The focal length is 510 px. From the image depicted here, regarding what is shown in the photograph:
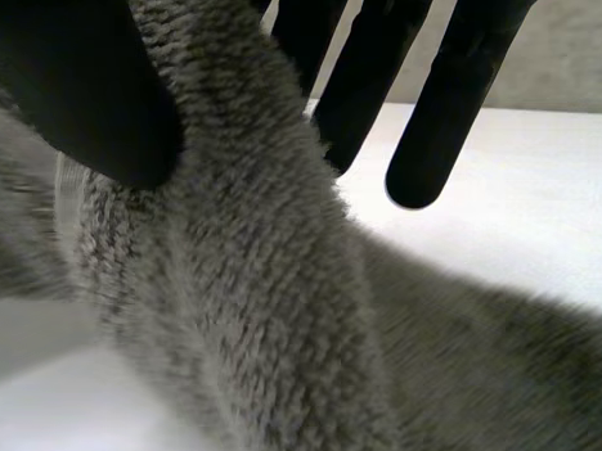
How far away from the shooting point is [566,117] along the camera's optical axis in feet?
1.680

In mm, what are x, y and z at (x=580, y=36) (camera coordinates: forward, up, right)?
(507, 185, 272)

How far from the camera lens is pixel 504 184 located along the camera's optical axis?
0.382 m

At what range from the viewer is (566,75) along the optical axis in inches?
20.74

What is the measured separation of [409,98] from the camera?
23.79 inches

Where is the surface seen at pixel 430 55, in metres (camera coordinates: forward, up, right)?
(0.575, 0.192, 0.145)

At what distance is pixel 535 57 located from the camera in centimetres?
53.2

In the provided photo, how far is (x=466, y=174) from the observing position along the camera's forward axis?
40.6cm

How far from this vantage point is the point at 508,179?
1.285ft

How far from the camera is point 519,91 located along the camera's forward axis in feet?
1.813

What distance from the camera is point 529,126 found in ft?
1.629
